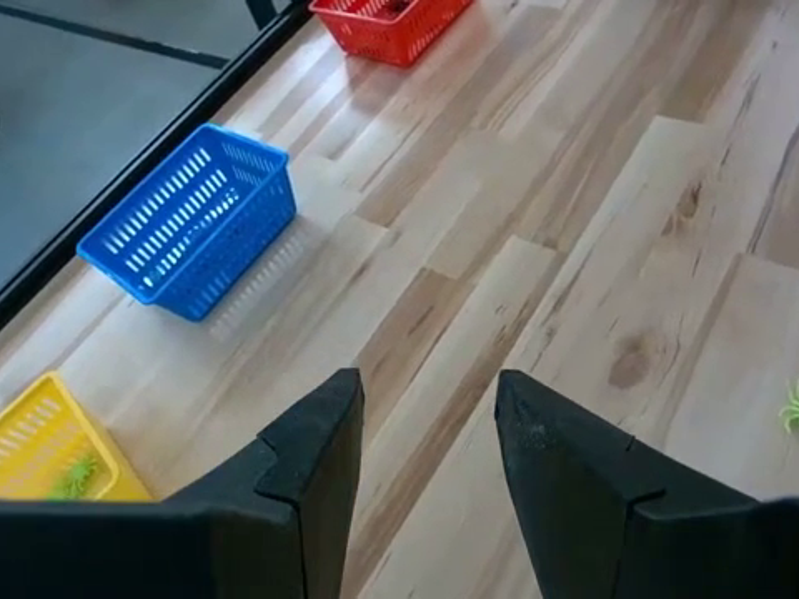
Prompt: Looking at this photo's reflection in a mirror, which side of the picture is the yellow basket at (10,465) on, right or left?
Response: right

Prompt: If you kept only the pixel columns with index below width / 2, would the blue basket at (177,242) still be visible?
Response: yes

